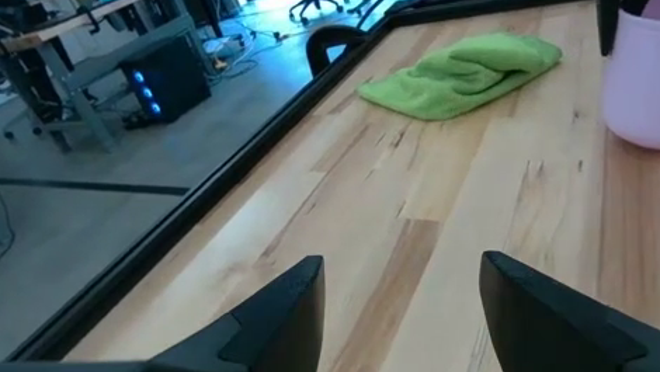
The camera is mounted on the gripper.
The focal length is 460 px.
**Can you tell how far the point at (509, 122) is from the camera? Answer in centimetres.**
~40.0 cm

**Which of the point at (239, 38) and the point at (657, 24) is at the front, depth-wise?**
the point at (657, 24)

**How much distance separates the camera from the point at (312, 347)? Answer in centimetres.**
~8.9 cm

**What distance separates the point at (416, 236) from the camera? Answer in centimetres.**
~31.7 cm

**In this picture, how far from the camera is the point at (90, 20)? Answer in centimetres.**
~309.0 cm

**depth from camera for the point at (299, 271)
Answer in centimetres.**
~9.5 cm

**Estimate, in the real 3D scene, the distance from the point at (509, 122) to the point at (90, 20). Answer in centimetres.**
~336.0 cm

